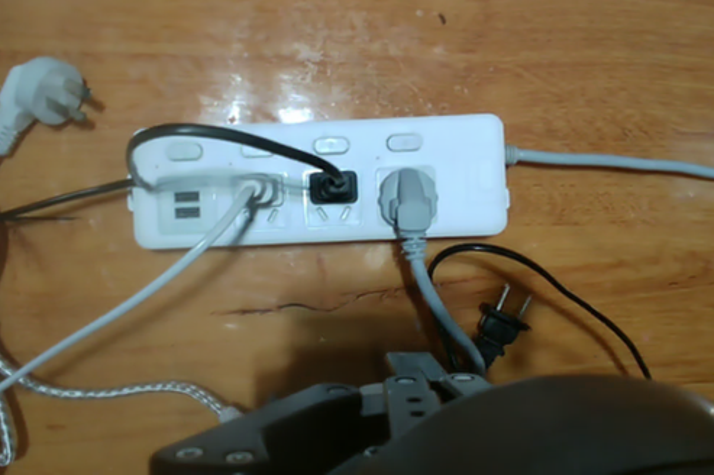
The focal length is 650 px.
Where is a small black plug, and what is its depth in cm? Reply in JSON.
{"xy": [500, 325], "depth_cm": 39.0}
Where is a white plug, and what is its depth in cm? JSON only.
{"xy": [44, 91], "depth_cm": 37.4}
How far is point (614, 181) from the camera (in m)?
0.407
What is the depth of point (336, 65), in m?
0.407
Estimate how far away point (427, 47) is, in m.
0.407
